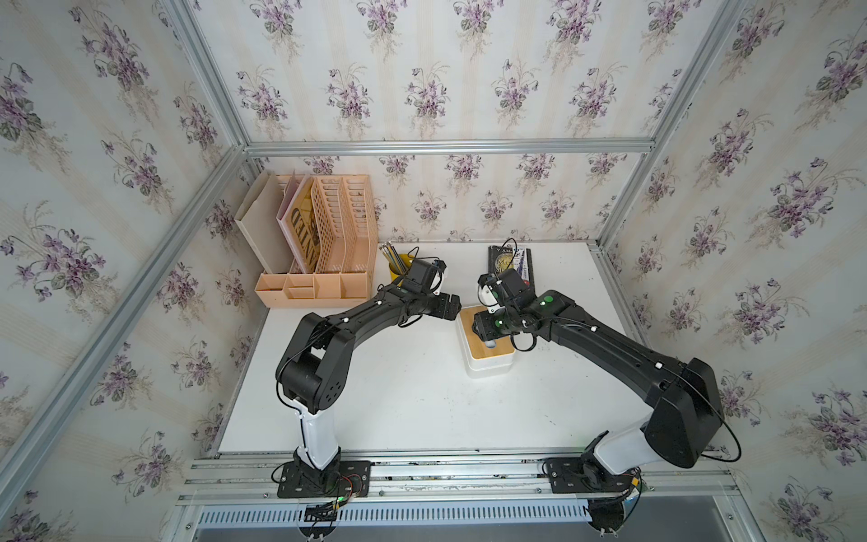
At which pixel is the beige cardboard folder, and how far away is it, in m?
(257, 211), 0.888 m
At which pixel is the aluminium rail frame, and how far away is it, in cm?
(683, 496), 76.3 cm
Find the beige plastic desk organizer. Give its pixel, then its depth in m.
(332, 219), 1.170 m
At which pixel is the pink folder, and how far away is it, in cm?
(295, 184), 103.7 cm
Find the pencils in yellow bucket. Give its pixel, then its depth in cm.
(392, 256), 98.8 cm
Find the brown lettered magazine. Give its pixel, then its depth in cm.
(301, 214), 95.4 cm
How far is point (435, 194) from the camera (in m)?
1.12
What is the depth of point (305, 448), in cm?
59.3
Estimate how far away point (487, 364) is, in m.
0.85
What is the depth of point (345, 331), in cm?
52.0
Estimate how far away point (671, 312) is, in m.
0.95
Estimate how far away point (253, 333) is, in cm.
103.4
